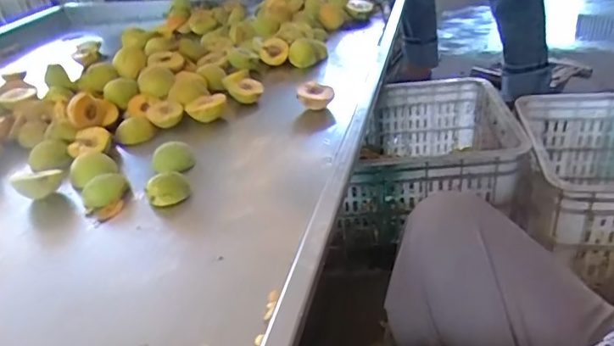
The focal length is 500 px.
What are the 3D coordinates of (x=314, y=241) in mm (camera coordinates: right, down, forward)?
(7, 62, 460)

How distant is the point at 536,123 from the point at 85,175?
826 millimetres

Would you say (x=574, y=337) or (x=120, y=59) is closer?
(x=574, y=337)

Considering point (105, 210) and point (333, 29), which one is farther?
point (333, 29)

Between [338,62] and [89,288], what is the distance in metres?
1.208

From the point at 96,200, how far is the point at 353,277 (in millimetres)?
559

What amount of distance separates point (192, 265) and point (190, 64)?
0.553m

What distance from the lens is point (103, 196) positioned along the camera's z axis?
62.5cm

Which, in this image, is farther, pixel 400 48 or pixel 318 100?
pixel 400 48

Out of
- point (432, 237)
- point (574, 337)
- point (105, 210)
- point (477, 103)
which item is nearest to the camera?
point (574, 337)

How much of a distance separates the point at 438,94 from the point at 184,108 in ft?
1.907

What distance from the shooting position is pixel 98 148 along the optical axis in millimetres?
728

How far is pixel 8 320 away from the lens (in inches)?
19.63

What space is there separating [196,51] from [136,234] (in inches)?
22.58

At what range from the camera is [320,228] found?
47.2cm

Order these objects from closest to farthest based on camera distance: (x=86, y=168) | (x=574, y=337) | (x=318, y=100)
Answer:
1. (x=574, y=337)
2. (x=86, y=168)
3. (x=318, y=100)

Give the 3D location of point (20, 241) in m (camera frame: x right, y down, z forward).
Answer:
(-0.344, 0.082, 0.604)

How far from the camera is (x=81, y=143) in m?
0.734

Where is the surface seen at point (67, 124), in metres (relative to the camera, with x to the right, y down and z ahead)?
(-0.371, -0.075, 0.777)

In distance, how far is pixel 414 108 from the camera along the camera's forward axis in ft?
3.782

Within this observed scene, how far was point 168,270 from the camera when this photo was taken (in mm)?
515

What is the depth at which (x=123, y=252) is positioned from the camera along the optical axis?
21.46 inches

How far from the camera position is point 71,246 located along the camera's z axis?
0.581 meters
